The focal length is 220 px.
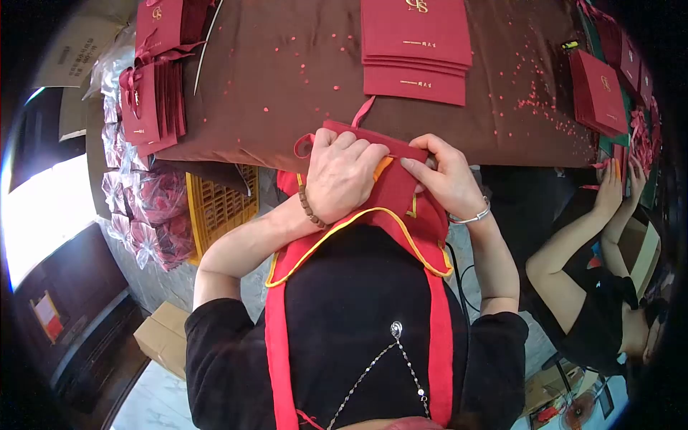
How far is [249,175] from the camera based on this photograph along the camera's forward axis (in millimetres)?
809

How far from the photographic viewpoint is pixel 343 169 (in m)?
0.208

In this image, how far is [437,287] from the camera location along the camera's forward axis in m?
0.187

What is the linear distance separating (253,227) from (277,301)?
0.351 ft

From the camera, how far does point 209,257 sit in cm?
25.3

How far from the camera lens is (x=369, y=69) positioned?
0.233 meters

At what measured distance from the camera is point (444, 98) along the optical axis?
24.0 cm

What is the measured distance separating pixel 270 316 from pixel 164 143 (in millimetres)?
330

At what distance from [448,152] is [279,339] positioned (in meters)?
0.252

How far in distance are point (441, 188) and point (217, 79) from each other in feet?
1.175

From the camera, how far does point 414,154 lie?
0.838 ft

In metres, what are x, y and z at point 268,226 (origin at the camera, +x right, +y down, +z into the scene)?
(-0.090, 0.010, 0.252)

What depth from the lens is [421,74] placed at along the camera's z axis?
0.228 m

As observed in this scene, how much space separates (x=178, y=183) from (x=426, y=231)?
555 millimetres

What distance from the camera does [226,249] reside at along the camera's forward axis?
247 millimetres

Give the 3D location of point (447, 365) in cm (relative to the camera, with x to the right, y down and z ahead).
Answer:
(8.6, 12.3, 13.9)

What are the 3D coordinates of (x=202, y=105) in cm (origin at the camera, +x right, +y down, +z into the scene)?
(-22.9, -18.3, 26.7)

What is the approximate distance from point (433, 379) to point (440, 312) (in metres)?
0.061
